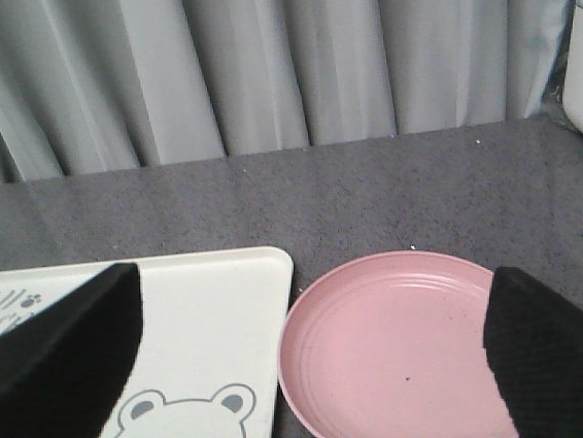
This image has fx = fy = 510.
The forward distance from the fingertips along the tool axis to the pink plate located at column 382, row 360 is 0.21 m.
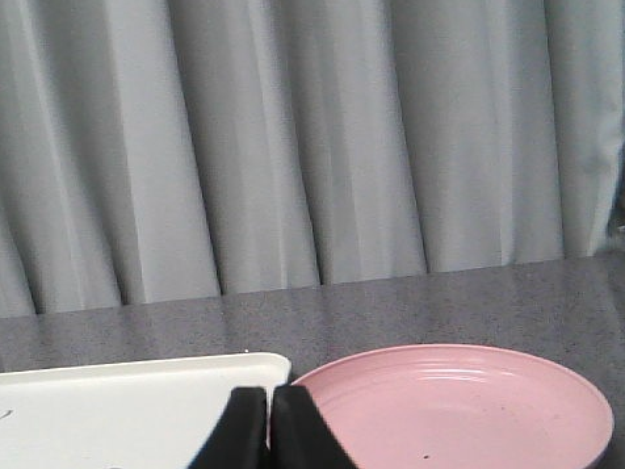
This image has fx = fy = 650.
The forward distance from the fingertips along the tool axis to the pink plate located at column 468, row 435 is 0.23 m.
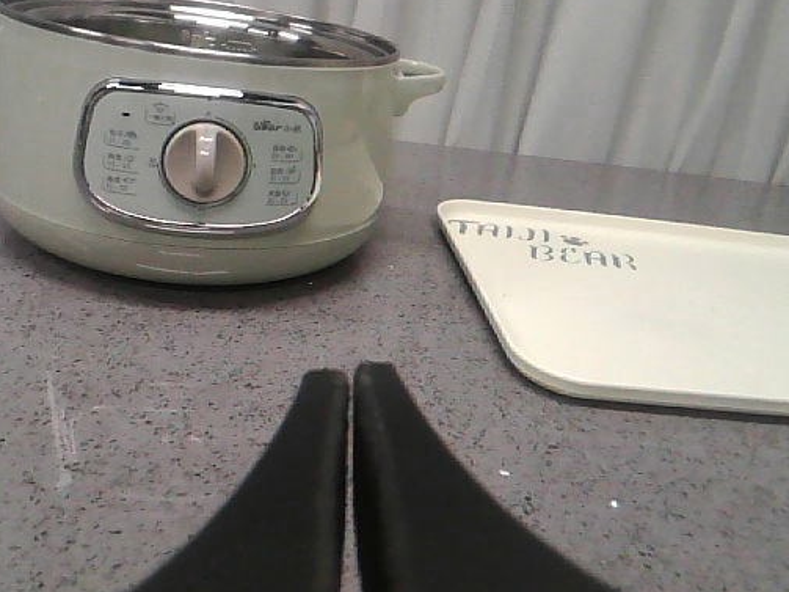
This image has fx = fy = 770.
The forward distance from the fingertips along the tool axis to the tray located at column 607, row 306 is 0.32 m.
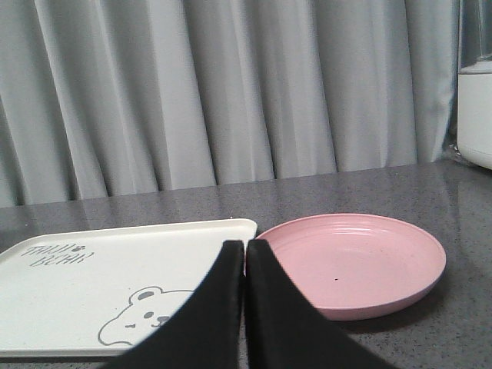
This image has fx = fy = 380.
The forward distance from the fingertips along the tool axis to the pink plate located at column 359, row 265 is 0.23 m.
